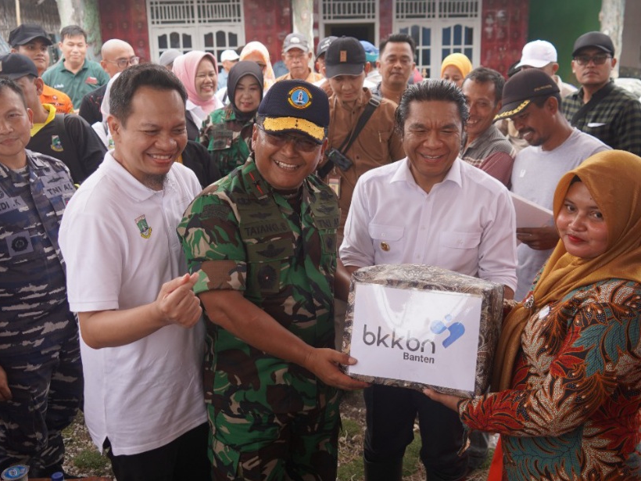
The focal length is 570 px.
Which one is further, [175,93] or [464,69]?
[464,69]

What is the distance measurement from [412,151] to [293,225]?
2.21ft

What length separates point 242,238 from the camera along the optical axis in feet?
6.48

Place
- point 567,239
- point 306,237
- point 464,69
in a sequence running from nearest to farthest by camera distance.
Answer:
point 567,239, point 306,237, point 464,69

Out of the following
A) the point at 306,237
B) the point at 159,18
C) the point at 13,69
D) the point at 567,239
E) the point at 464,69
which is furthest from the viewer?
the point at 159,18

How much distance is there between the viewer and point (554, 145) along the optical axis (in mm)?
3082

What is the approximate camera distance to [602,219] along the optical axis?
5.63 feet

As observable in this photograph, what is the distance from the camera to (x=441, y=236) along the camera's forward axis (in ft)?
8.03

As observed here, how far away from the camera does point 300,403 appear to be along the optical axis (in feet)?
6.94

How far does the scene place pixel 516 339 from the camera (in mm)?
1911

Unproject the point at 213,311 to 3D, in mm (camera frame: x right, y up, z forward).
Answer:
(-362, -239, 1938)

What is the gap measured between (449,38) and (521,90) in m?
11.6

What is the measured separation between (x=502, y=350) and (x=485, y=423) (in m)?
0.27

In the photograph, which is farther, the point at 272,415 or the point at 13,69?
the point at 13,69

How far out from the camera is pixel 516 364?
1.94 m

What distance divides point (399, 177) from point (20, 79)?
2642 mm

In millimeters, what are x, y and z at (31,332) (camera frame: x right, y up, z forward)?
(-1380, -437, 2759)

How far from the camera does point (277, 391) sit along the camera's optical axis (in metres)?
2.07

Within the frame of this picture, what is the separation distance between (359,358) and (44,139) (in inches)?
104

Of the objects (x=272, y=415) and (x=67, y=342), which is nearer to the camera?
(x=272, y=415)

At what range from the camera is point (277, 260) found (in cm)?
204

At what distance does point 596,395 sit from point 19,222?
8.14 feet

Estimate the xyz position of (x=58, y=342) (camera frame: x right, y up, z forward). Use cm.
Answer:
(-130, -51, 286)
